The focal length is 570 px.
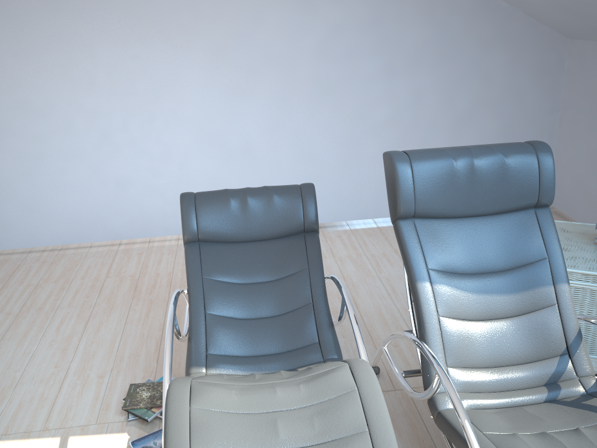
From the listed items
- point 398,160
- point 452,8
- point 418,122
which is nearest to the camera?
point 398,160

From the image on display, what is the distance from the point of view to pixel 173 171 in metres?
4.72

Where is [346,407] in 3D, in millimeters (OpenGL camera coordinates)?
(149, -565, -1769)

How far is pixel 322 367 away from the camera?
6.76ft

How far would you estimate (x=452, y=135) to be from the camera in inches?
194

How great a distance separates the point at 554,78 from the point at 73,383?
172 inches

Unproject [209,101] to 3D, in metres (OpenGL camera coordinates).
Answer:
(-0.71, 0.98, -4.56)

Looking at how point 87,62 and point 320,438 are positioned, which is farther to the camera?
point 87,62

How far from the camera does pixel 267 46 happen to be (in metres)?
4.47

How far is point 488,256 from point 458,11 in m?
2.82

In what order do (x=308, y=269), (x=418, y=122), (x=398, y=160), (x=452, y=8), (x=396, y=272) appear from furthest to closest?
(x=418, y=122) → (x=452, y=8) → (x=396, y=272) → (x=308, y=269) → (x=398, y=160)

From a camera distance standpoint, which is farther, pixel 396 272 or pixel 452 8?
pixel 452 8

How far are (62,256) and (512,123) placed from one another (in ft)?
13.1

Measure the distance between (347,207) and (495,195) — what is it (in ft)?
8.42

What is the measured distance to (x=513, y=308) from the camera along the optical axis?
2427 mm

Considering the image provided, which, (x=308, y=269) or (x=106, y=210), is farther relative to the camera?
(x=106, y=210)

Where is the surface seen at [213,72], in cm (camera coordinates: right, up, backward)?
(-67, 120, -448)

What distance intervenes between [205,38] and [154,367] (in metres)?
2.54

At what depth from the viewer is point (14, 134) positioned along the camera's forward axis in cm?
445

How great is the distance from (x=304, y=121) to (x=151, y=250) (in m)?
1.66

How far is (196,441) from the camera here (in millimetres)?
1659

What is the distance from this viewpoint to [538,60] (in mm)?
4793

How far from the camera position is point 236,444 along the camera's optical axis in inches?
65.7
